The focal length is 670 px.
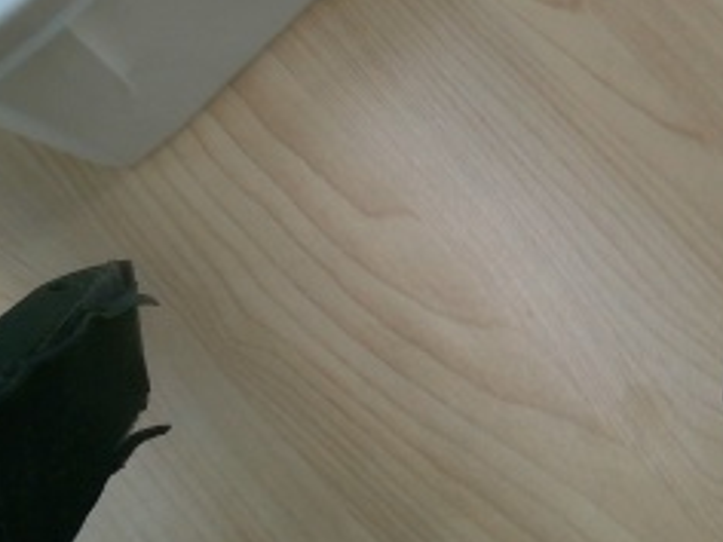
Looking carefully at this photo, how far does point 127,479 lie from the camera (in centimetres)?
22.7

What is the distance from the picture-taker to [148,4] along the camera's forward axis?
14.4 cm

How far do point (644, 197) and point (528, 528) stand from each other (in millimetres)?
122

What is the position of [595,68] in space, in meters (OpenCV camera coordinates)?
(0.083, -0.072, 0.231)

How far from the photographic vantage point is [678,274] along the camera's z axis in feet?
0.757

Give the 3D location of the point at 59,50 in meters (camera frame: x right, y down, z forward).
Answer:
(-0.061, -0.044, 0.134)

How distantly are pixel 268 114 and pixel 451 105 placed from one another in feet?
0.210

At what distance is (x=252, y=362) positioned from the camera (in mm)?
229

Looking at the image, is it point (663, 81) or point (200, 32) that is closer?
point (200, 32)

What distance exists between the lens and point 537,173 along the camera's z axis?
0.757ft

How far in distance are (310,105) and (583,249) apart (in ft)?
0.352

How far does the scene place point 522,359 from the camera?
23.0 centimetres

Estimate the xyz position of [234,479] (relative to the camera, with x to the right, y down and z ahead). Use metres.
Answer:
(-0.043, 0.070, 0.228)

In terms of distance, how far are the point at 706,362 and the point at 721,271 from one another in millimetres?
33

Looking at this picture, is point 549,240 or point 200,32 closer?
point 200,32

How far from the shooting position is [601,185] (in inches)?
9.09

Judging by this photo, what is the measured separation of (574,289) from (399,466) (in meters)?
0.086

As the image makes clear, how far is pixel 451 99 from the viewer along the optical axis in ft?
0.757

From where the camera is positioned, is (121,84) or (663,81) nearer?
(121,84)

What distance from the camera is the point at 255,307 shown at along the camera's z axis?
229 mm
